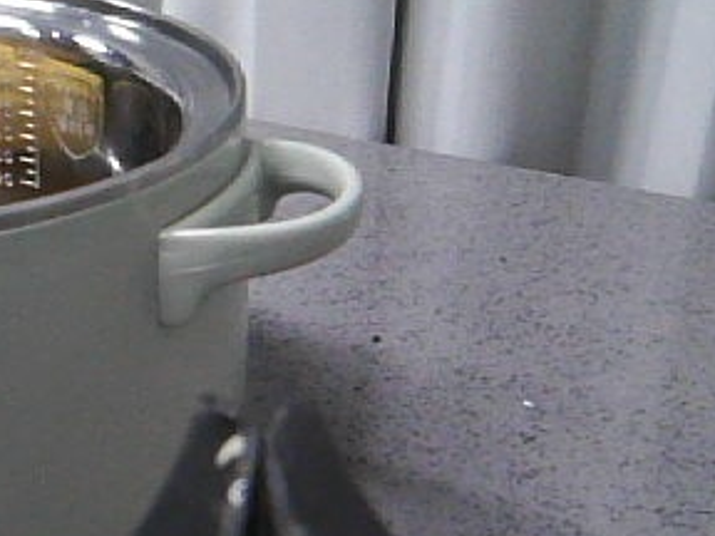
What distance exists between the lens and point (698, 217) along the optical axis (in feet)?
2.132

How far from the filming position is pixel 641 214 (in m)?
0.642

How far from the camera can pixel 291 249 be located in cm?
28.2

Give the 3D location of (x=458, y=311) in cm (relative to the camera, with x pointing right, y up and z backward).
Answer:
(4.2, -1.8, -52.5)

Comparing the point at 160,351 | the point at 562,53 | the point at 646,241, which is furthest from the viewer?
the point at 562,53

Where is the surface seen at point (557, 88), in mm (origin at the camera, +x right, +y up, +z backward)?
(116, 105, -710)

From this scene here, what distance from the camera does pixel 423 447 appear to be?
430 millimetres

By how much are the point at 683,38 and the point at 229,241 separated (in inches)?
17.51

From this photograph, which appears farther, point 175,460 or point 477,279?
point 477,279

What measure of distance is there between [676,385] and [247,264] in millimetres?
258

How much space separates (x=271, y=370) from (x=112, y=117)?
0.385 ft

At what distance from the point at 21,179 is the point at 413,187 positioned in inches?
10.11

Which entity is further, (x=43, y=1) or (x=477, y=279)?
(x=477, y=279)

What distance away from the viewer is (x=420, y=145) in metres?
0.723

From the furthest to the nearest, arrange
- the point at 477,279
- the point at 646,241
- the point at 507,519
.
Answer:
the point at 646,241 → the point at 477,279 → the point at 507,519

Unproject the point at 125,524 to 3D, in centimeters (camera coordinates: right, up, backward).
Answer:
(-5.6, -6.2, -29.8)

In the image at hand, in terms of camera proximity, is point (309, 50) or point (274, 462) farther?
point (309, 50)

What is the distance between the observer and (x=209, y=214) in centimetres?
28.9

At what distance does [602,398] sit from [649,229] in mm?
176

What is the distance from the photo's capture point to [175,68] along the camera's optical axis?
1.233 ft

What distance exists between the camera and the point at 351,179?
0.315 metres

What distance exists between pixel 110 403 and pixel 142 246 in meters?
0.038

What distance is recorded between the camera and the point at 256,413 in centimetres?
43.9
